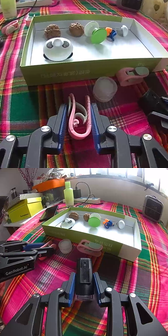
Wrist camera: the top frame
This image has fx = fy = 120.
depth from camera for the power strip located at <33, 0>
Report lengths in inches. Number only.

11.9

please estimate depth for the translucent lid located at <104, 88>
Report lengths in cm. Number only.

13.1

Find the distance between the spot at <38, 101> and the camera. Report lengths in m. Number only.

0.129

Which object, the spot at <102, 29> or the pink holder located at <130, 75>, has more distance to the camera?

spot at <102, 29>

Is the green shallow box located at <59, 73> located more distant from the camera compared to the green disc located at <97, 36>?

no

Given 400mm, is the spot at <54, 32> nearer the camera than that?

yes

